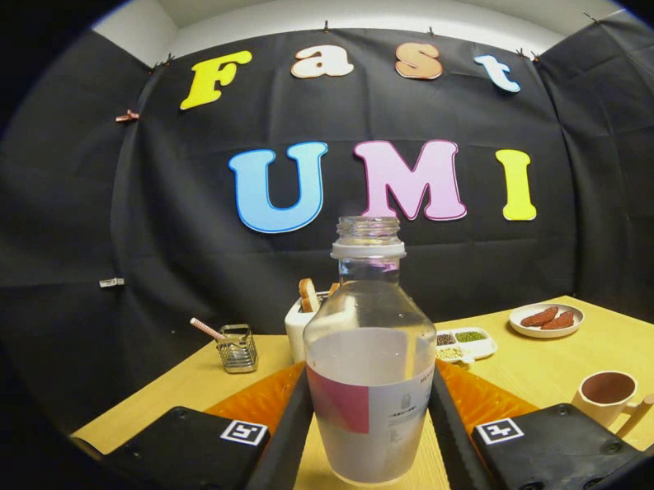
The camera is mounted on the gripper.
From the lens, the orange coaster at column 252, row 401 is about 10 cm away.
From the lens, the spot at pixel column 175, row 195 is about 77 cm away.
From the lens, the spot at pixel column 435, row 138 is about 77 cm away.
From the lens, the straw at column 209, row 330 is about 47 cm away.
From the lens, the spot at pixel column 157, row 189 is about 78 cm away.
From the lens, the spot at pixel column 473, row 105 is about 78 cm away.
